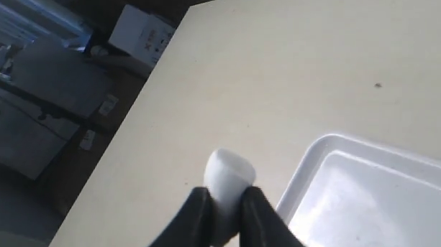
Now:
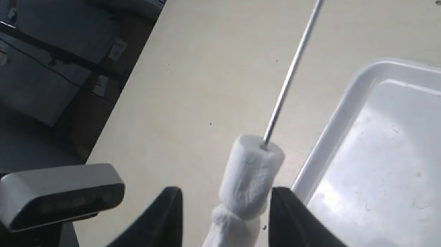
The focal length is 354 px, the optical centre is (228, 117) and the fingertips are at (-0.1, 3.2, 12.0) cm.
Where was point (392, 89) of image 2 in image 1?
[339, 159]
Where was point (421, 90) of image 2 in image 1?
[362, 162]
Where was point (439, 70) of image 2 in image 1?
[375, 145]
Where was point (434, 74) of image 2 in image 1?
[373, 148]
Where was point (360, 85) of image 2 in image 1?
[313, 154]
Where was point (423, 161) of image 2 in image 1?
[361, 226]
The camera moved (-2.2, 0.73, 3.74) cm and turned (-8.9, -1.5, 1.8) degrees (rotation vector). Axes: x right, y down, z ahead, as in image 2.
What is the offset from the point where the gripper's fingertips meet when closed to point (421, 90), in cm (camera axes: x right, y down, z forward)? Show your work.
Same point in image 1: (362, 162)
Lens distortion: small
Without the rotation = (362, 162) rotated by (8.9, 1.5, -1.8) degrees = (372, 103)
Shift in x = 372 − 421 = -49 px
Pixels from centre = 372 − 228 = 144 px
Depth = (focal length × move right − pixels from centre × move ahead) ÷ shift = (354 × (-2.2) − 144 × 3.74) ÷ (-49) = (-778.8 − 538.56) ÷ (-49) = -1317.36 ÷ (-49) = 26.9 cm
Right of the camera ≈ 14.5 cm
Down from the camera ≈ -2.0 cm
From the fingertips = (right, down, depth) − fingertips = (14.5, -2.0, 26.9) − (-0.1, 3.2, 12.0) = (14.6, -5.2, 14.9) cm
Between the fingers? no
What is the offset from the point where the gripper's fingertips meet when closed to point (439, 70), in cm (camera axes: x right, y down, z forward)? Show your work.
Same point in image 1: (375, 145)
Lens distortion: small
Without the rotation = (375, 145) rotated by (8.9, 1.5, -1.8) degrees = (386, 85)
Shift in x = 386 − 439 = -53 px
Pixels from centre = 386 − 228 = 158 px
Depth = (focal length × move right − pixels from centre × move ahead) ÷ shift = (354 × (-2.2) − 158 × 3.74) ÷ (-53) = (-778.8 − 590.92) ÷ (-53) = -1369.72 ÷ (-53) = 25.8 cm
Right of the camera ≈ 15.2 cm
Down from the camera ≈ -3.4 cm
From the fingertips = (right, down, depth) − fingertips = (15.2, -3.4, 25.8) − (-0.1, 3.2, 12.0) = (15.3, -6.6, 13.8) cm
Between the fingers? no
